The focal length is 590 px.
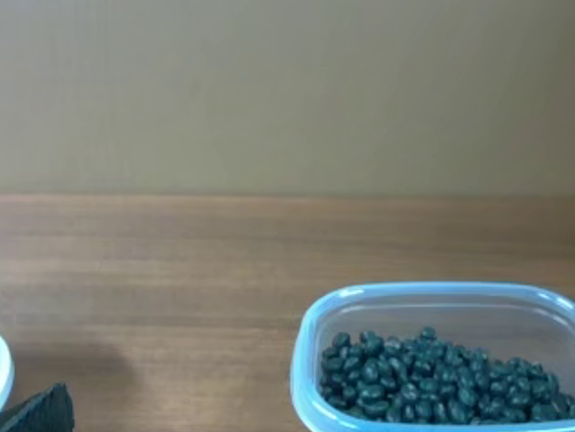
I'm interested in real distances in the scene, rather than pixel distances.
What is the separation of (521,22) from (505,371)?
37.6cm

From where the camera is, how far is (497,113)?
58.7 centimetres

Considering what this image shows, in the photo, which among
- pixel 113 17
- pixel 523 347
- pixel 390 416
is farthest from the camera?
pixel 113 17

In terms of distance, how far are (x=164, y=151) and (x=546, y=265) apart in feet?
1.31

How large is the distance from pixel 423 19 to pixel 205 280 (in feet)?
1.04

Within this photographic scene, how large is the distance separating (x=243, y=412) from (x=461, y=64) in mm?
395

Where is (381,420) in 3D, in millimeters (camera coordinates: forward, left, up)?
(272, -44, -95)

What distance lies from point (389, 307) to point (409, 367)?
4.5cm

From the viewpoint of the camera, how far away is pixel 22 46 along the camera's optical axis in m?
0.60

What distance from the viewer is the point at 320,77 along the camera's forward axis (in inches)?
23.14

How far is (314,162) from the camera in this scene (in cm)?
62.9

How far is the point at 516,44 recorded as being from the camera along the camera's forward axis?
0.56 metres

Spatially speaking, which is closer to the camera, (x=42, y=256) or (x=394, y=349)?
(x=394, y=349)

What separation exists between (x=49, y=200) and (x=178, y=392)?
0.35m

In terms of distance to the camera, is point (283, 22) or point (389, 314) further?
point (283, 22)

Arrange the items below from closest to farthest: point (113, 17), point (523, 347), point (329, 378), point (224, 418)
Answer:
1. point (329, 378)
2. point (523, 347)
3. point (224, 418)
4. point (113, 17)

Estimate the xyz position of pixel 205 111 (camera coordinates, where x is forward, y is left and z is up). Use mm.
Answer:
(614, 81, 107)

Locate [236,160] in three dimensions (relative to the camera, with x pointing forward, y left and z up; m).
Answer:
(0.635, 0.051, 0.059)

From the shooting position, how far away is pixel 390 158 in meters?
0.62

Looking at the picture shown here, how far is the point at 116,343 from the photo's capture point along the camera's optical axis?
0.42m

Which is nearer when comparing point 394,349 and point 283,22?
point 394,349

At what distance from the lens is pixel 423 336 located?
327mm

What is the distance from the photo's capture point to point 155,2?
57.0 centimetres
